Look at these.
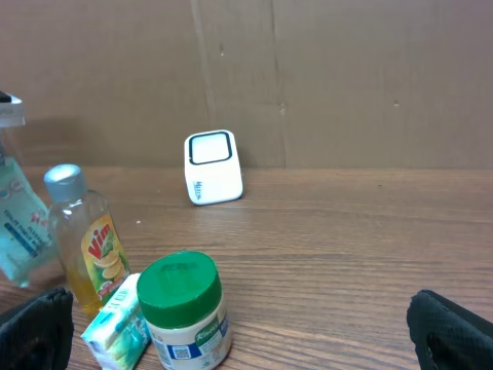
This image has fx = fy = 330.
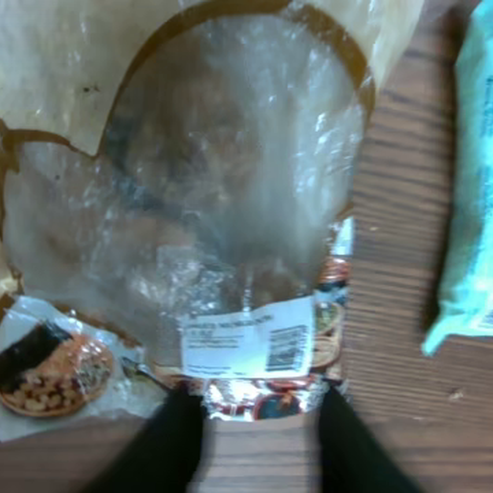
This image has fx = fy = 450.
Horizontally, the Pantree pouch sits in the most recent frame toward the left.
